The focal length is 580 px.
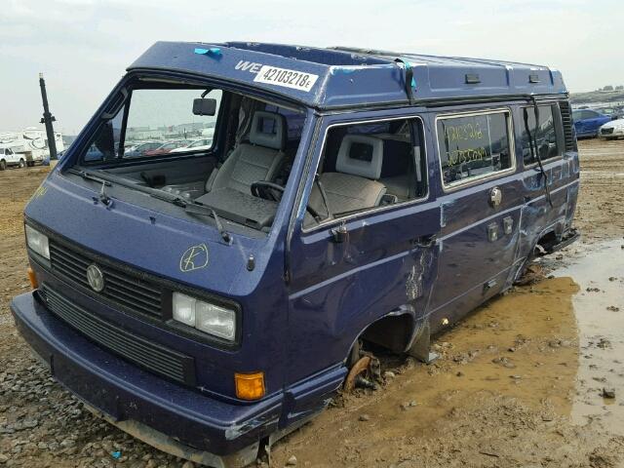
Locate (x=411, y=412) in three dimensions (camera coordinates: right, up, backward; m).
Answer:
(0.66, -1.18, -3.80)

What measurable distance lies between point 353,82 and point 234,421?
73.9 inches

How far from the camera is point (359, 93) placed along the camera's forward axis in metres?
3.23

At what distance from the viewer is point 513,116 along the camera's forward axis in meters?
4.91

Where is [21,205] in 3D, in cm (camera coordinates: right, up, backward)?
(-687, 68, -1367)

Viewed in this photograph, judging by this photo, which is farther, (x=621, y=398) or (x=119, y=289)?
(x=621, y=398)

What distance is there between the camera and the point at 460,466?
325cm

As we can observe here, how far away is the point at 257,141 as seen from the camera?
435 centimetres

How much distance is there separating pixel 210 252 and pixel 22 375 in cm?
233

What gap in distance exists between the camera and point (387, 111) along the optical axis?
3402 mm

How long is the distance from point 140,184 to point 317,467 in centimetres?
206

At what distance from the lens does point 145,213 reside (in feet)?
10.4

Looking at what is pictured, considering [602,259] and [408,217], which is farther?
[602,259]

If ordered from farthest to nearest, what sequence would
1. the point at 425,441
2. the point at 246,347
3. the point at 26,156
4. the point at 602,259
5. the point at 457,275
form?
the point at 26,156, the point at 602,259, the point at 457,275, the point at 425,441, the point at 246,347

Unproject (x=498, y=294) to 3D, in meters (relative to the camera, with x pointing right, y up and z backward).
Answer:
(1.90, -0.62, -5.87)

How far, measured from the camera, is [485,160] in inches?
179

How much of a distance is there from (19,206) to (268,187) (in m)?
12.1

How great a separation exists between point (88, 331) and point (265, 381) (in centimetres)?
118

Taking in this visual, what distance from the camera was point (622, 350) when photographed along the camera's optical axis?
186 inches

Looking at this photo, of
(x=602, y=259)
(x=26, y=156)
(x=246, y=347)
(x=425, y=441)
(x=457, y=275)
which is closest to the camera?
(x=246, y=347)

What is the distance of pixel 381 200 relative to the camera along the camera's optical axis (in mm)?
3686

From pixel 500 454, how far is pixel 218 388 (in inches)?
67.8
